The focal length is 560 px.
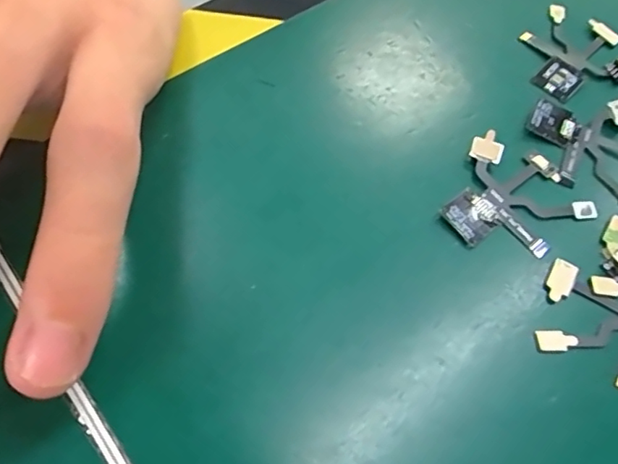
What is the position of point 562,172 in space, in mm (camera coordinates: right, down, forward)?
(67, -16, 147)

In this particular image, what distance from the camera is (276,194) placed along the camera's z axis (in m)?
0.477

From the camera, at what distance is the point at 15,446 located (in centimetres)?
10.6

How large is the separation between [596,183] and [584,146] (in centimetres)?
1.1

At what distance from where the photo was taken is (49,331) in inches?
3.52

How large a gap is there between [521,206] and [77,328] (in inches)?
4.14

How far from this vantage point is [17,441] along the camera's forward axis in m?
0.106

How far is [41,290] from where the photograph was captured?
92 mm

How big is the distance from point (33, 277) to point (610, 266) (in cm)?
12.4

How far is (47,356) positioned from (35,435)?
0.092ft

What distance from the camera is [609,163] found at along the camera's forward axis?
14.9cm

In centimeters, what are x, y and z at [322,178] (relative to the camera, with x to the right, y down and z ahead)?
(1.0, -4.2, 43.7)

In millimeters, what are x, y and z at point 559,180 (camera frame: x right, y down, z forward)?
(65, -13, 146)

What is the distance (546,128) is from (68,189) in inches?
4.79

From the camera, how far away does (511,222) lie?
0.139 meters

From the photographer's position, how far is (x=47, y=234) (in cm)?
9.4

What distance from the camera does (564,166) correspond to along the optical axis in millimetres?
148
